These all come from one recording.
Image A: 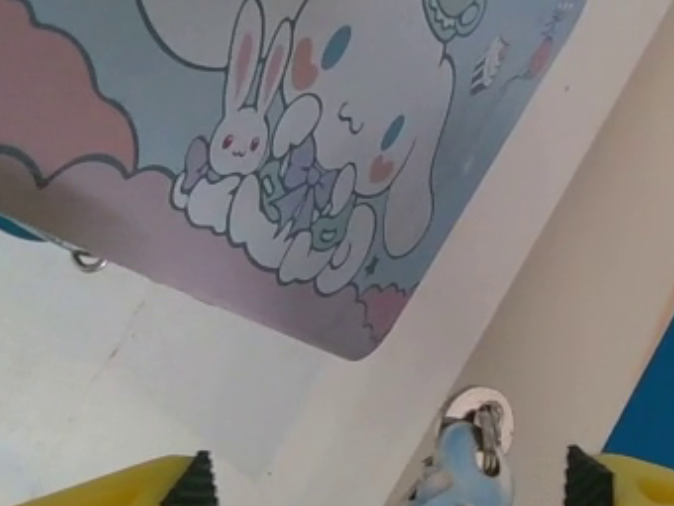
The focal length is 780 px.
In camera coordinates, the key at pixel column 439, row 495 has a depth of 11.3 cm.
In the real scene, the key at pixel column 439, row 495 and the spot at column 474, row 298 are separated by 48.0 cm, point to point.
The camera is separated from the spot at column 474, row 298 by 58.5 cm.
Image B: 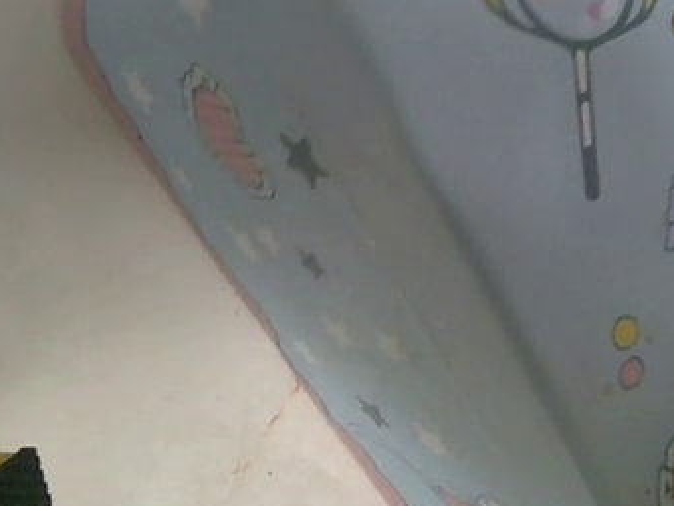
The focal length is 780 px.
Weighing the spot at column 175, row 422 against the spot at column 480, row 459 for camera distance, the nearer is the spot at column 480, row 459.
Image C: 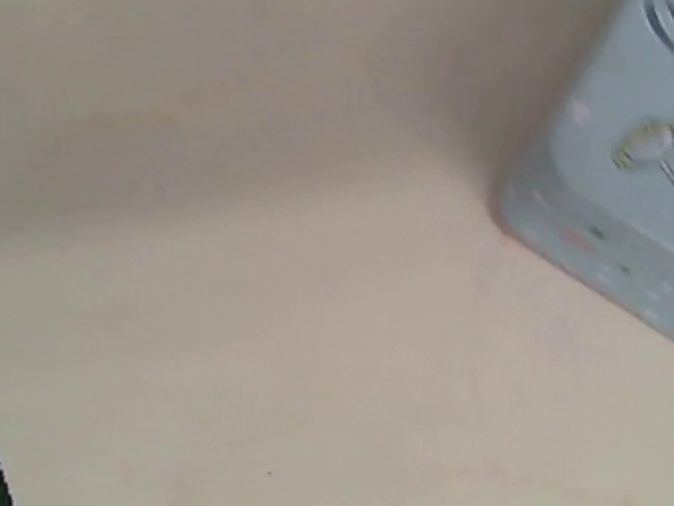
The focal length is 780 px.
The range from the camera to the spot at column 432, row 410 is 26.2 cm.
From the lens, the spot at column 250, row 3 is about 28.3 cm away.
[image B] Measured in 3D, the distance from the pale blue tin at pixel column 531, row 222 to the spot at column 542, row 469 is 3.1 cm.
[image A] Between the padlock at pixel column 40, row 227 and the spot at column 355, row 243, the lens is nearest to the padlock at pixel column 40, row 227.
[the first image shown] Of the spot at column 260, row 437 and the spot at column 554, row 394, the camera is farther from the spot at column 554, row 394.
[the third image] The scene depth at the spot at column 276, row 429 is 25.9 cm.
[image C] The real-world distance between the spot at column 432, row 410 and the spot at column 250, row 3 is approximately 15.9 cm.
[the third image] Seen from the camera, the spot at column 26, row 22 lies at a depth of 27.7 cm.
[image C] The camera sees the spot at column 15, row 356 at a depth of 25.9 cm.
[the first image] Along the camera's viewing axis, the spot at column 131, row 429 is 27.6 cm out.
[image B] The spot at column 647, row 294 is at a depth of 7.7 cm.
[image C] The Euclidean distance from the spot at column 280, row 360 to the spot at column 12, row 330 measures 8.7 cm.
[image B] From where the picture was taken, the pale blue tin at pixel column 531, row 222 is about 6.8 cm away.
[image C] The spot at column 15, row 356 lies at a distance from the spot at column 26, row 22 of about 11.7 cm.
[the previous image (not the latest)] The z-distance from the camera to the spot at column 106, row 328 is 12.0 cm.
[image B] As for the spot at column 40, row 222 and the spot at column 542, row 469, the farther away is the spot at column 40, row 222.
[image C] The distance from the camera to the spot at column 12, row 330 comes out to 26.0 cm.
